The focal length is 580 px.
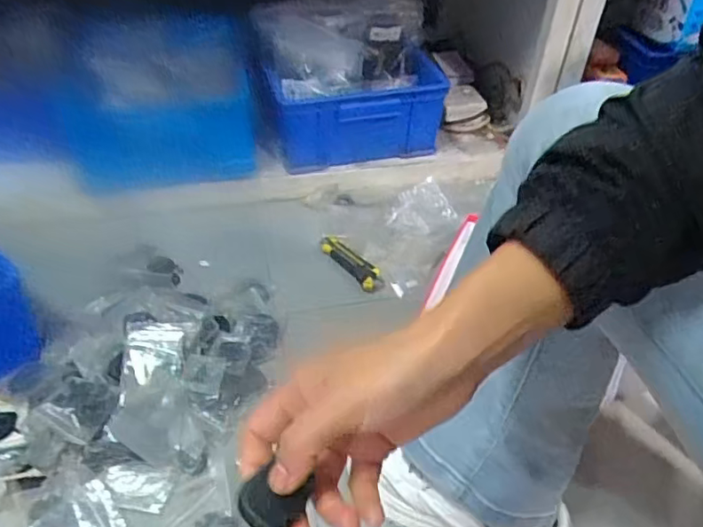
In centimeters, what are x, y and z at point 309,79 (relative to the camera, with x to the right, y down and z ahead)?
(-7.0, -30.8, 96.8)

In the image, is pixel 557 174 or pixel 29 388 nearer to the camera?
pixel 557 174

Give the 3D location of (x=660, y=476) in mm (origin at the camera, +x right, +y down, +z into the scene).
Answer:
(365, 252, 683)

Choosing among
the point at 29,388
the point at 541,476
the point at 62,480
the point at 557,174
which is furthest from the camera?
the point at 29,388

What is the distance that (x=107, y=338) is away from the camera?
71.7 cm

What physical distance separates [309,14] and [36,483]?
77.0cm

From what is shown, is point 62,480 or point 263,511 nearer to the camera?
point 263,511

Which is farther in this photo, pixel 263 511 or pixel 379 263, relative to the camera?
pixel 379 263

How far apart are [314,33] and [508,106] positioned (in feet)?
1.401

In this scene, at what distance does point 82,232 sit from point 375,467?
778mm

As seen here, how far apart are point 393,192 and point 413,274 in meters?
0.196

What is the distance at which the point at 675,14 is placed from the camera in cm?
103.6

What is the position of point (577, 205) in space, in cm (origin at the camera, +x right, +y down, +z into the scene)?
(11.0, -2.8, 28.1)

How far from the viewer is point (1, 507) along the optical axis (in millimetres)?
610

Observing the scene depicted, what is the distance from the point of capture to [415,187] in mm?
1011

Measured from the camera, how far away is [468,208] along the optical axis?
1.041 m

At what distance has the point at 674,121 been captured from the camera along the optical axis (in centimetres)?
27.6

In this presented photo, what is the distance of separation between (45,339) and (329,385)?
0.597 metres

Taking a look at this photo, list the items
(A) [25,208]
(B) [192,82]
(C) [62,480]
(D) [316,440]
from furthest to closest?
(B) [192,82] > (A) [25,208] > (C) [62,480] > (D) [316,440]

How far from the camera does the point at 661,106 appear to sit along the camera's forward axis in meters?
0.286

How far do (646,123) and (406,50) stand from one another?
925mm

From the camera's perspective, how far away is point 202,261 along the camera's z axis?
0.920 m

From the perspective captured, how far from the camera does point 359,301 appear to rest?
2.828 feet
